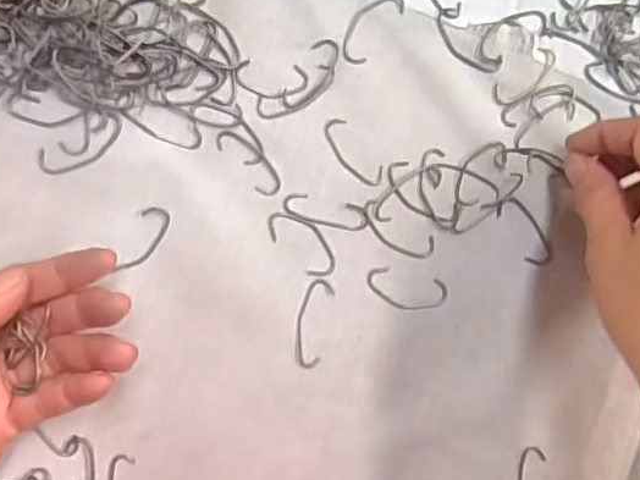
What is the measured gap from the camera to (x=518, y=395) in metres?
0.327

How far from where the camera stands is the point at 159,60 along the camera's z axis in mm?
302

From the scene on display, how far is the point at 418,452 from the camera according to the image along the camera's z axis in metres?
0.324

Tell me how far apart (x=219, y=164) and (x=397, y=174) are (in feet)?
0.271

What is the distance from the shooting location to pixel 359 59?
0.315m

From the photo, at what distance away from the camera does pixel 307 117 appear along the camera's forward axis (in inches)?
12.38

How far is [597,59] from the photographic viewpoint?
1.076 ft

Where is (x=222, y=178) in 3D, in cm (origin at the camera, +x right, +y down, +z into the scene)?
(-4.4, -2.8, 31.1)

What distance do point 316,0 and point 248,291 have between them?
0.452 ft

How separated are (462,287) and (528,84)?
0.102m

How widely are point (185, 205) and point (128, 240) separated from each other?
1.13 inches

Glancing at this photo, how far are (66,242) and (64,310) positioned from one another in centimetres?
3.7

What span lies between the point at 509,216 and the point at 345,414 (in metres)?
0.121

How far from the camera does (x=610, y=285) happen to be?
10.29 inches

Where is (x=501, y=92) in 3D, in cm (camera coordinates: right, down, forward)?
(8.7, -7.1, 32.3)

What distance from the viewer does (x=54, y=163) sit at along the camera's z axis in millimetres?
301

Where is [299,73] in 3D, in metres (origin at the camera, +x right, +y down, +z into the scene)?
(-0.009, -0.077, 0.313)

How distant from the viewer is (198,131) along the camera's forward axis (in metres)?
0.309
